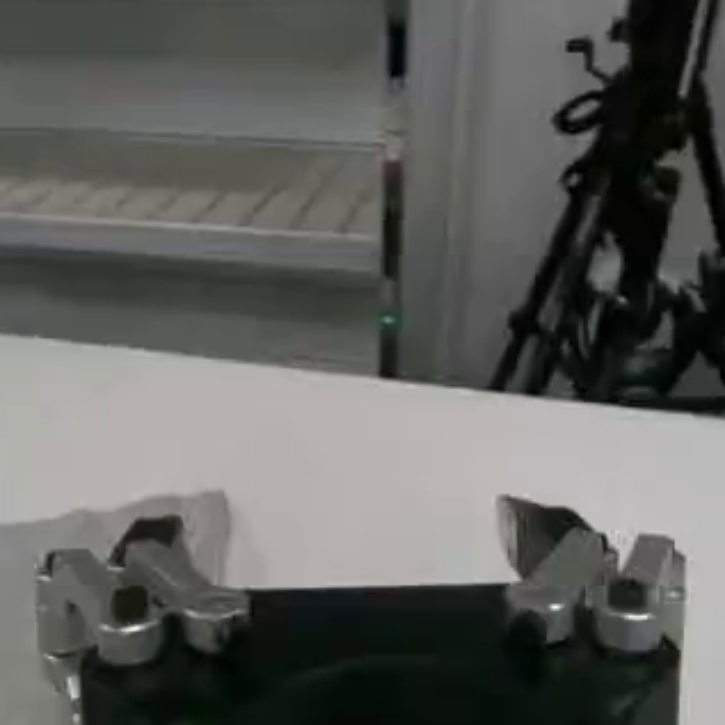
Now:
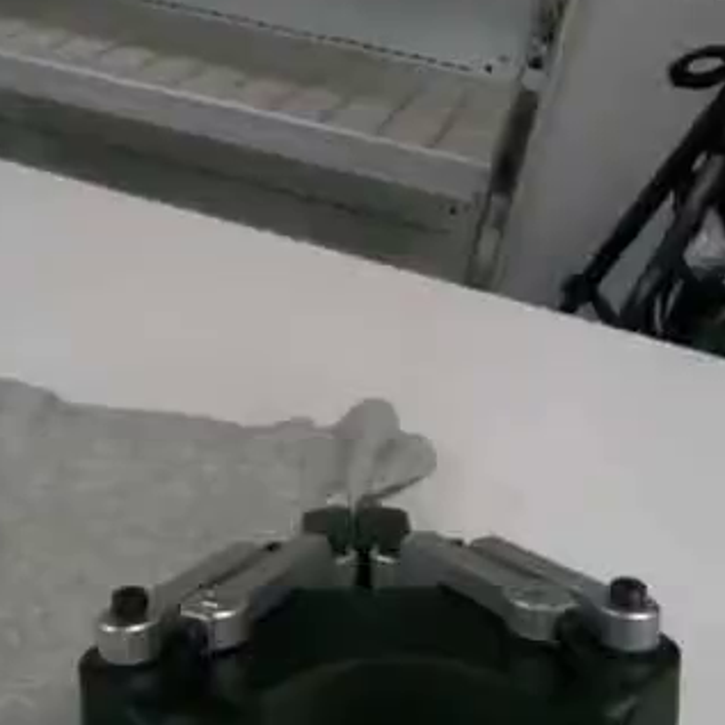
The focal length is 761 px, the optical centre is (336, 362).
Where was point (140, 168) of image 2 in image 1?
[107, 281]
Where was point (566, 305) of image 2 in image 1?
[512, 342]
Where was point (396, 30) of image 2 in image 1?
[311, 124]
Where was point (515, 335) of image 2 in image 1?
[352, 405]
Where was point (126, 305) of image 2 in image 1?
[35, 435]
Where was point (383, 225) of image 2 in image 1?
[333, 297]
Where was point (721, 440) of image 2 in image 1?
[509, 465]
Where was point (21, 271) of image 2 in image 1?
out of view
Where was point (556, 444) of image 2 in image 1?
[368, 492]
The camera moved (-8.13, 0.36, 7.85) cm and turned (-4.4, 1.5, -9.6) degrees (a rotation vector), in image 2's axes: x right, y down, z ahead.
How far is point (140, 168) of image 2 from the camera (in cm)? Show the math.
Same point in image 1: (107, 281)
Lens distortion: small
Without the rotation = (107, 281) rotated by (4.4, -1.5, 9.6) degrees = (104, 181)
Disparity in x = 104 - 140 = -36 px
Pixels from centre = 104 - 336 = -232 px
Depth = (focal length · move right - pixels from centre · move ahead) / disparity = (761 · (-8.13) - (-232) · 7.85) / (-36) = (-6186.93 - (-1821.2)) / (-36) = -4365.73 / (-36) = 121.3 cm
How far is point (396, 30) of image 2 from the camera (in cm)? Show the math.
Same point in image 1: (311, 124)
Lens distortion: small
Without the rotation = (311, 124) rotated by (4.4, -1.5, 9.6) degrees = (336, 56)
Disparity in x = 336 - 396 = -60 px
Pixels from centre = 336 - 336 = 0 px
Depth = (focal length · move right - pixels from centre · move ahead) / disparity = (761 · (-8.13) - 0 · 7.85) / (-60) = (-6186.93 - 0) / (-60) = -6186.93 / (-60) = 103.1 cm
